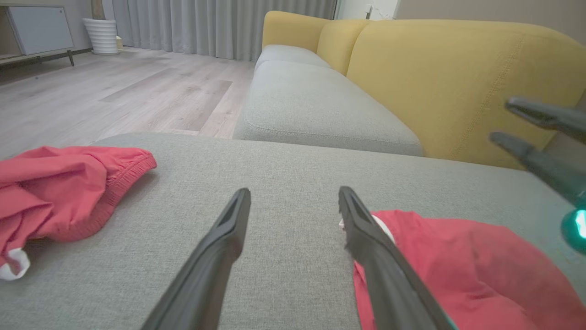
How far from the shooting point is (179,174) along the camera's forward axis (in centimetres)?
30.3

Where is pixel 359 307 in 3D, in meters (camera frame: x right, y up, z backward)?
(0.055, -0.110, -0.183)

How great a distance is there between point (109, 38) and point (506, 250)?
3.696m

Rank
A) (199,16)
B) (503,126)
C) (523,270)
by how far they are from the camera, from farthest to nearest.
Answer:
1. (199,16)
2. (503,126)
3. (523,270)

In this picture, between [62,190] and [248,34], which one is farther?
[248,34]

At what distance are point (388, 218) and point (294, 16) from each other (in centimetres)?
288.4

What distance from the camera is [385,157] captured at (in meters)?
0.448

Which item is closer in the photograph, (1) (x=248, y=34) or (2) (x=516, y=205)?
(2) (x=516, y=205)

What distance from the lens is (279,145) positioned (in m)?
0.442

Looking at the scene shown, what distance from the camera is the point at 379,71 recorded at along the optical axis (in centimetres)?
105.9

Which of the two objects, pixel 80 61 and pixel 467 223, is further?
pixel 80 61

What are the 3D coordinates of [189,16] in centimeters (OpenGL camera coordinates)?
(-145.3, 223.3, -306.6)

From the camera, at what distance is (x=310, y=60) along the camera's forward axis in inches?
69.27

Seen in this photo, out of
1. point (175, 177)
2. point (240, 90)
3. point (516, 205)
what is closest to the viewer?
point (175, 177)

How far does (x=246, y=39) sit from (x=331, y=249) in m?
3.773

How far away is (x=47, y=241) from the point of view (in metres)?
0.196

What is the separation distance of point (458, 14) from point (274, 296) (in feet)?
4.939

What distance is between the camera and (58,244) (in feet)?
0.643

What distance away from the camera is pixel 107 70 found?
201.5cm

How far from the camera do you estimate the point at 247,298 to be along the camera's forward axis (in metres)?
0.182

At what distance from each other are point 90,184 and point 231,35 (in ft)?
12.164

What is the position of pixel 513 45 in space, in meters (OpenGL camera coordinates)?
(0.523, 0.307, -0.496)

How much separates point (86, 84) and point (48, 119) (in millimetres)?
724
